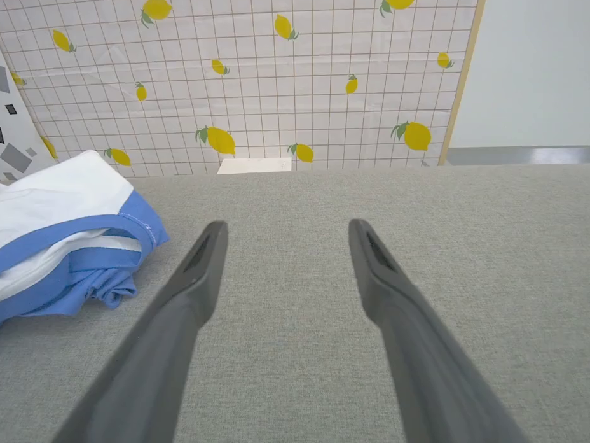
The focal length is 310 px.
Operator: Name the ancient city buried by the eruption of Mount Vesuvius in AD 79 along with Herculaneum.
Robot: Pompeii
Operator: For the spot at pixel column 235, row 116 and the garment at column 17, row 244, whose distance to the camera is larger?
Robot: The spot at pixel column 235, row 116 is deeper.
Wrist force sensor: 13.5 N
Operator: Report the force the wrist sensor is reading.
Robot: The wrist force sensor reads 13.5 N.
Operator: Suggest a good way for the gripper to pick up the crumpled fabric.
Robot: Pinch a raised fold
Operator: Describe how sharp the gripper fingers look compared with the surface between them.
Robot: The gripper fingers look blurry, while the surface between them is in sharper focus.
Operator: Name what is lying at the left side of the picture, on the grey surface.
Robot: Crumpled blue and white cloth
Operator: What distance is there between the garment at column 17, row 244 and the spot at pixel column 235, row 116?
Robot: I get 74.5 centimeters.
